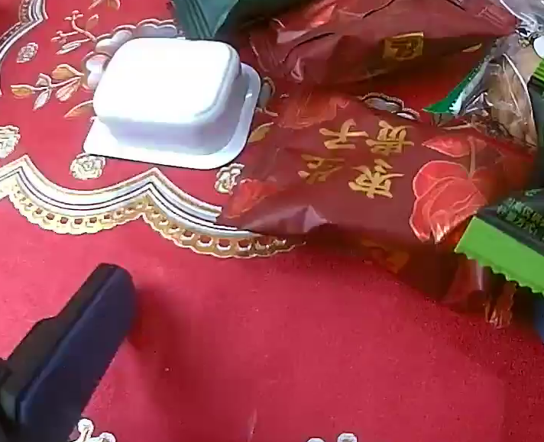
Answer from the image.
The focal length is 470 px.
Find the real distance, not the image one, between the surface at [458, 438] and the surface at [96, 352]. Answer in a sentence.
They're about 83 millimeters apart.
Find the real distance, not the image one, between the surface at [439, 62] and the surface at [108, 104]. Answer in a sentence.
They're about 103 millimeters apart.
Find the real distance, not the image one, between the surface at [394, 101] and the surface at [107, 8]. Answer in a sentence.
They're about 127 millimeters apart.
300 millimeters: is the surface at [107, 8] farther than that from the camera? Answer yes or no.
No
